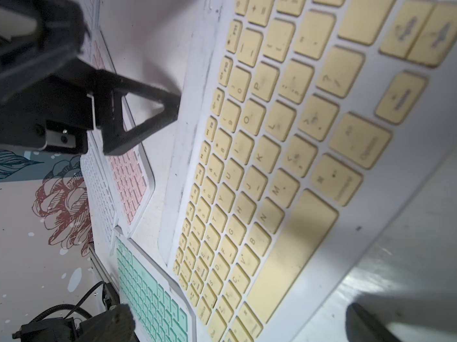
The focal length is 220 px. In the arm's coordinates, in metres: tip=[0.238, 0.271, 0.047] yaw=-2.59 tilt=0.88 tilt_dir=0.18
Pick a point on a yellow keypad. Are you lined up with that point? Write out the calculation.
Yellow keypad: at (406, 87)
Spot straight below the gripper: (287, 284)
Error right in the picture: about 0.043 m
Error up in the picture: about 0.085 m
Picture right, in the arm's axes = (cos(yaw), sin(yaw)) = (cos(-2.59), sin(-2.59)) = (-0.852, -0.524)
Picture up, in the arm's axes = (-sin(yaw), cos(yaw)) = (0.524, -0.852)
Move = error right * picture right + error up * picture up = 0.043 * (-0.852, -0.524) + 0.085 * (0.524, -0.852) = (0.008, -0.095) m
Target = tip + move = (0.238, 0.271) + (0.008, -0.095) = (0.246, 0.176) m
Length of the move = sqrt(0.008^2 + (-0.095)^2) = 0.095 m
Lined up (within 0.02 m)? 0.095 >= 0.02, so no
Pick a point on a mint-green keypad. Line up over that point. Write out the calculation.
Mint-green keypad: at (156, 309)
Spot straight below the gripper: (287, 284)
Error right in the picture: about -0.183 m
Error up in the picture: about -0.115 m
Picture right, in the arm's axes = (cos(yaw), sin(yaw)) = (cos(-2.59), sin(-2.59)) = (-0.852, -0.524)
Picture up, in the arm's axes = (-sin(yaw), cos(yaw)) = (0.524, -0.852)
Move = error right * picture right + error up * picture up = -0.183 * (-0.852, -0.524) + (-0.115) * (0.524, -0.852) = (0.096, 0.194) m
Target = tip + move = (0.238, 0.271) + (0.096, 0.194) = (0.334, 0.465) m
Length of the move = sqrt(0.096^2 + 0.194^2) = 0.216 m
Lined up to begin with (within 0.02 m)? 0.216 >= 0.02, so no
